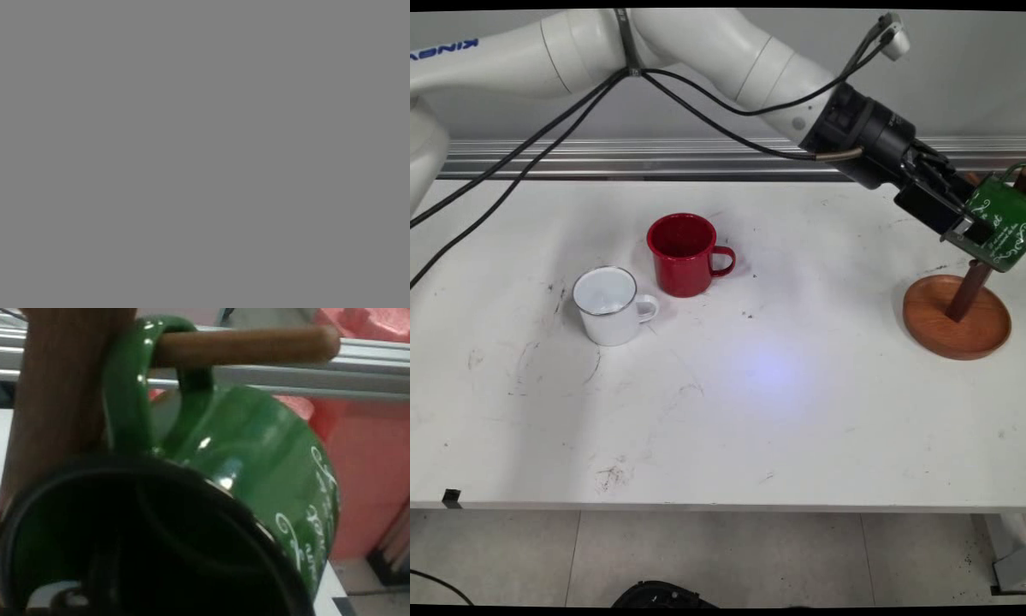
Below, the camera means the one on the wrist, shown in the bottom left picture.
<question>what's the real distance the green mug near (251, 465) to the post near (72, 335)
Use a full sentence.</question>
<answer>The vector from the green mug near (251, 465) to the post near (72, 335) has a length of 0.059 metres.</answer>
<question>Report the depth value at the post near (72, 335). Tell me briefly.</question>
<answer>The post near (72, 335) is at a depth of 0.191 metres.</answer>
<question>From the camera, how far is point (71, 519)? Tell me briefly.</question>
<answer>Point (71, 519) has a depth from the camera of 0.216 metres.</answer>
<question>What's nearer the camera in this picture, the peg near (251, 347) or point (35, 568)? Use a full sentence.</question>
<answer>Of the peg near (251, 347) and point (35, 568), nearest the camera position is the peg near (251, 347).</answer>
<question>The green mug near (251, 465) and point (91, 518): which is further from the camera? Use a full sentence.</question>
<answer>Of the green mug near (251, 465) and point (91, 518), the one sitting further away is point (91, 518).</answer>
